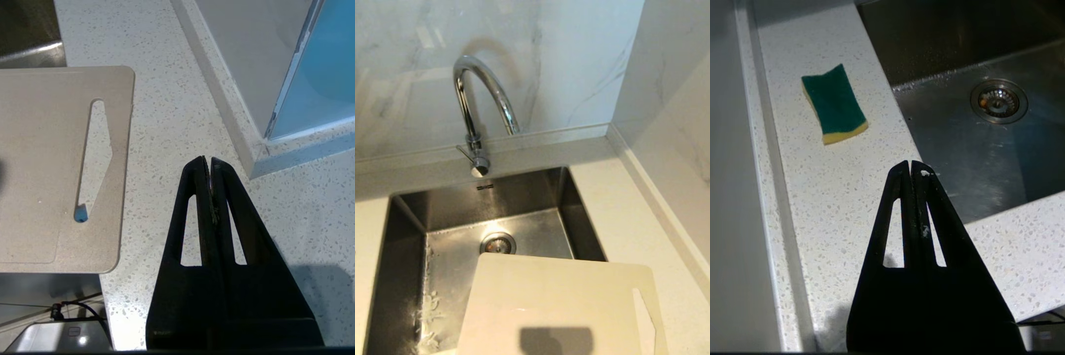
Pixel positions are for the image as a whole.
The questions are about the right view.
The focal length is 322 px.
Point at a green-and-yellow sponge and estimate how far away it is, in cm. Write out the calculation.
Location: (834, 103)
Endpoints: (815, 111), (855, 96)
Size in the image = √((855 − 815)² + (111 − 96)²) = 43 px
True size ≈ 5.1 cm
Depth = focal length × true size ÷ size in the image = 322 × 5.1 ÷ 43 = 38.2 cm
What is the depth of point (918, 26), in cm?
60.0
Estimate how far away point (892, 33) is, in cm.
59.4
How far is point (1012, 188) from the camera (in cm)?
57.9
